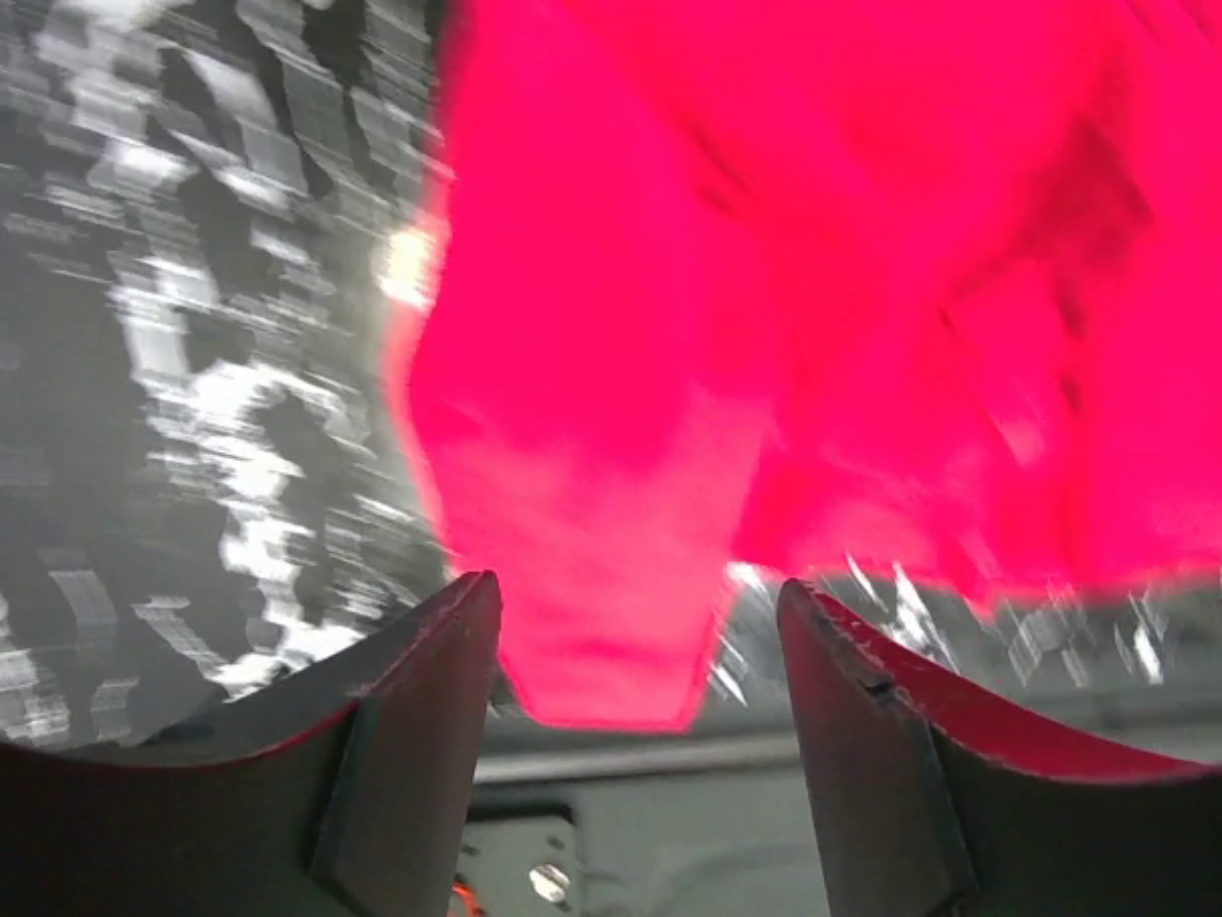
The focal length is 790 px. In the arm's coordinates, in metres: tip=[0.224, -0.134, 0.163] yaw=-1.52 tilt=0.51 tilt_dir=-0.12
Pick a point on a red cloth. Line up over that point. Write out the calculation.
Red cloth: pixel (913, 283)
Spot straight below the gripper: (607, 401)
Gap right in the picture ≈ 0.108 m
Gap up in the picture ≈ 0.042 m
Picture right, in the arm's axes = (cos(yaw), sin(yaw)) = (cos(-1.52), sin(-1.52)) = (0.051, -0.999)
Picture up, in the arm's axes = (-sin(yaw), cos(yaw)) = (0.999, 0.051)
Move = gap right · picture right + gap up · picture up = 0.108 · (0.051, -0.999) + 0.042 · (0.999, 0.051) = (0.047, -0.106) m
Target = tip + move = (0.224, -0.134) + (0.047, -0.106) = (0.271, -0.240) m
Length of the move = √(0.047² + (-0.106)²) = 0.116 m
Lined up before the move (within 0.02 m)? 0.116 ≥ 0.02, so no
